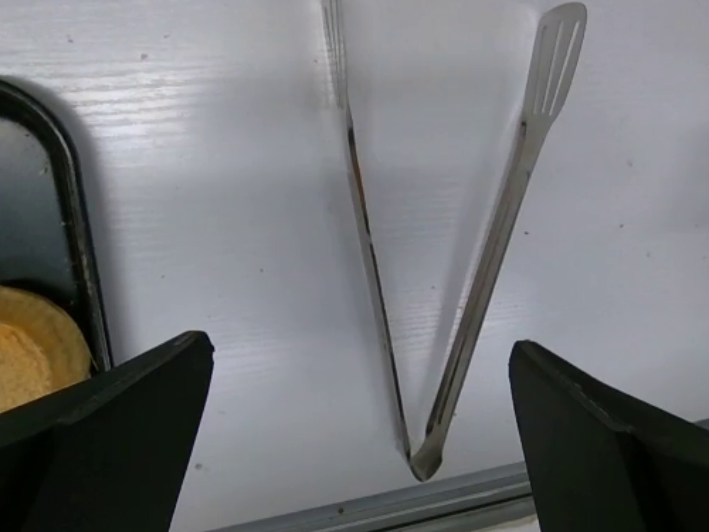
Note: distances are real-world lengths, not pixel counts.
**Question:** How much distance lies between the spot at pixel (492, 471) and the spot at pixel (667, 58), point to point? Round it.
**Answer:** The vector from the spot at pixel (492, 471) to the spot at pixel (667, 58) has a length of 0.28 m.

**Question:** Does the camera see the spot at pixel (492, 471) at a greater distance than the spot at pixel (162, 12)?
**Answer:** Yes

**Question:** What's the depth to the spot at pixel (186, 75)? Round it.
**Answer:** The range from the camera to the spot at pixel (186, 75) is 0.26 m.

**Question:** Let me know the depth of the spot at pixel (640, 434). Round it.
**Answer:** The z-distance from the camera to the spot at pixel (640, 434) is 0.08 m.

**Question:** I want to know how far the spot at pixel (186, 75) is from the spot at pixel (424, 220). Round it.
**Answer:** The direct distance between the spot at pixel (186, 75) and the spot at pixel (424, 220) works out to 0.14 m.

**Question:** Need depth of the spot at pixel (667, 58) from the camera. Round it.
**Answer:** The range from the camera to the spot at pixel (667, 58) is 0.32 m.

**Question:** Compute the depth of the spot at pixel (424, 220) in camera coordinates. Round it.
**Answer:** The camera is separated from the spot at pixel (424, 220) by 0.31 m.

